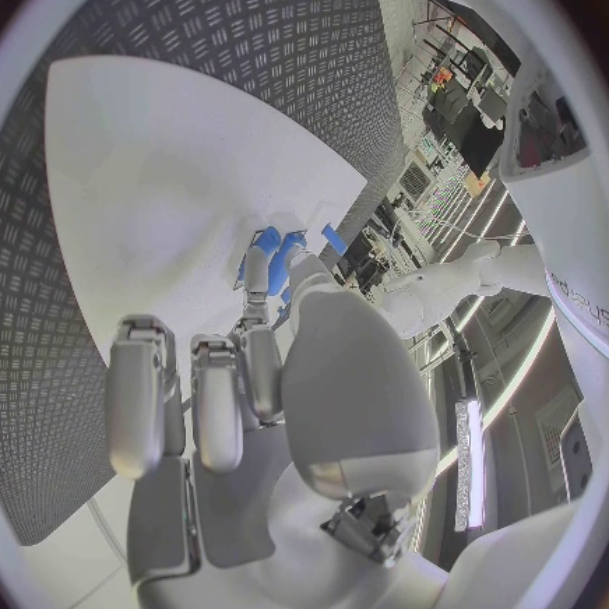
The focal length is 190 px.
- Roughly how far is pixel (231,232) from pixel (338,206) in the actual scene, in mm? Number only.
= 202
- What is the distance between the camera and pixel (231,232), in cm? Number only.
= 12.6
